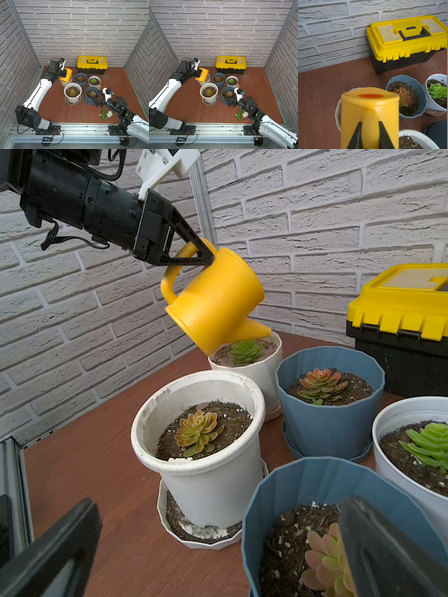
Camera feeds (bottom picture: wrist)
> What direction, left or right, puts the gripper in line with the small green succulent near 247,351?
Hmm, right.
